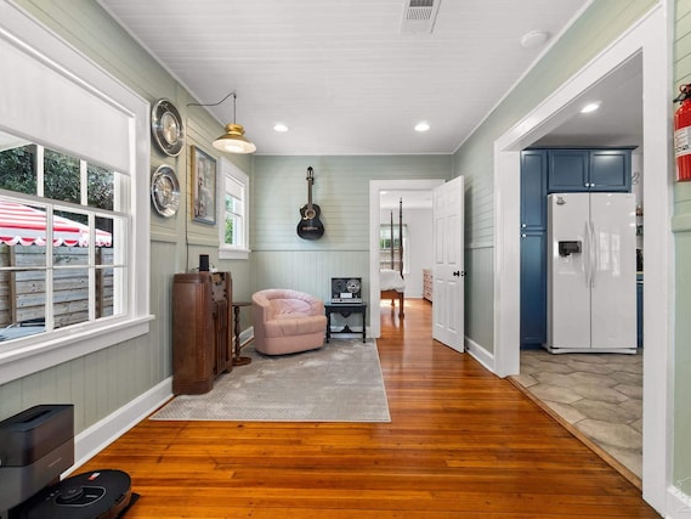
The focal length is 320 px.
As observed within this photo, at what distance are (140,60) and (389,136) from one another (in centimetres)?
260

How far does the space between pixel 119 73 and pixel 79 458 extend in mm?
2313

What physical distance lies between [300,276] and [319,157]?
176 cm

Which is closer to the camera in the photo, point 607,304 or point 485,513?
point 485,513

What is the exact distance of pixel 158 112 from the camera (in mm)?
2445

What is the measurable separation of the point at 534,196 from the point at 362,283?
8.20ft

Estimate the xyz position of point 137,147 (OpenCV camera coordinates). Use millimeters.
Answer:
(-1438, -777, 2262)

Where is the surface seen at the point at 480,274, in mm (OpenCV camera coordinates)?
(1525, 164, 3560)

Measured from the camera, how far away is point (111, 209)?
7.06ft

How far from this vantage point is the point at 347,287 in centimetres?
461

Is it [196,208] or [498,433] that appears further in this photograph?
[196,208]

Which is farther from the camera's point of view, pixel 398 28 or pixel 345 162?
pixel 345 162

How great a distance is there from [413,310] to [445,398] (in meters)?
4.53

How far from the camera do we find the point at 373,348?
4019mm

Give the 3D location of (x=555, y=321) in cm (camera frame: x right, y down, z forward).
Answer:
(248, 73, 369)

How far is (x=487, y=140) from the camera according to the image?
334cm

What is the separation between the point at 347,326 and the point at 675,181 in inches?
150

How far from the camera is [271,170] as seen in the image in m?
4.70

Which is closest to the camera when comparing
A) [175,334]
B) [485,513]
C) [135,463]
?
[485,513]

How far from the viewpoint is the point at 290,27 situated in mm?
2098

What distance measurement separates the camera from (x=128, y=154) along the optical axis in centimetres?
223

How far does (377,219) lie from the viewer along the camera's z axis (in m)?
4.66

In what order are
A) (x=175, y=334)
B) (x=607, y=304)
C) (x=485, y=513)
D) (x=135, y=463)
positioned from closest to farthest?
(x=485, y=513) → (x=135, y=463) → (x=175, y=334) → (x=607, y=304)
